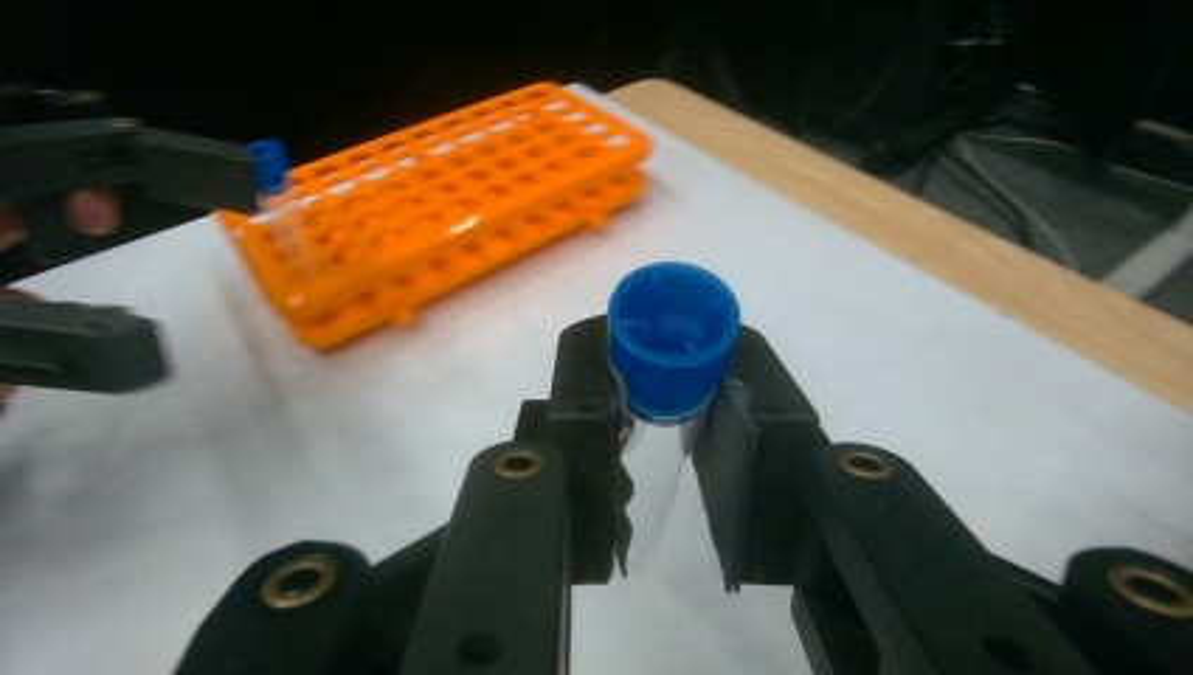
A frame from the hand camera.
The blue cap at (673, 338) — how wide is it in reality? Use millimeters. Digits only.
16
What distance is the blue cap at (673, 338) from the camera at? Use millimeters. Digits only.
84
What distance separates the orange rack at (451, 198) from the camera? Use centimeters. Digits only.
34.9
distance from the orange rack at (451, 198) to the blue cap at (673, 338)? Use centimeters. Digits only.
29.2
